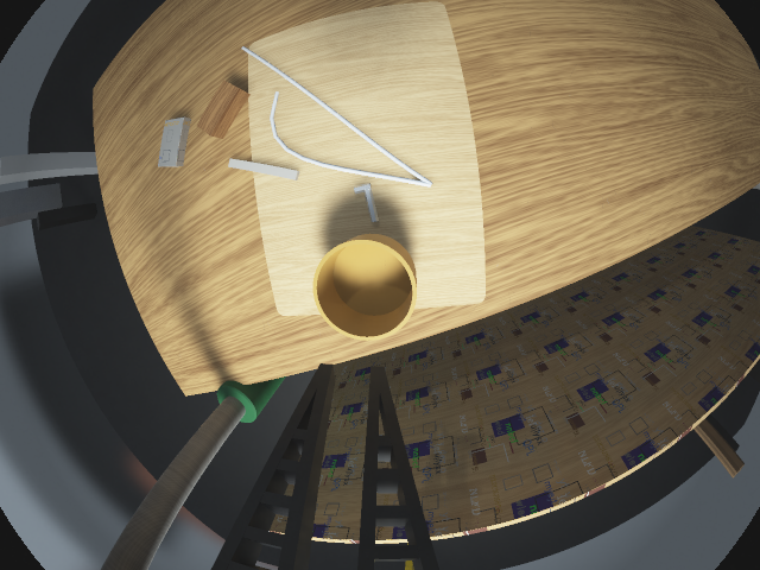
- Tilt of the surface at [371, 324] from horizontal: 90°
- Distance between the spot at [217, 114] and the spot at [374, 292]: 12.9 inches
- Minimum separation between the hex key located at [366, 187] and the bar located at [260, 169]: 3.0 inches
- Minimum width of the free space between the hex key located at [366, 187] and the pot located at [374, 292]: 0.5 inches
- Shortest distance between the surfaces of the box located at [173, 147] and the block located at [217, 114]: 1.9 inches
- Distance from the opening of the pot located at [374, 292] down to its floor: 2.4 inches
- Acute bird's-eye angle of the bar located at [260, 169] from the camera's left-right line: 16°
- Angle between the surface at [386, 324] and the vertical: 1°
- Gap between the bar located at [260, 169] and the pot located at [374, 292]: 4.0 inches
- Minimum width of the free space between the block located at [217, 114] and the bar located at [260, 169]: 1.5 inches
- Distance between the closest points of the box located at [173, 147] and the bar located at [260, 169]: 4.2 inches
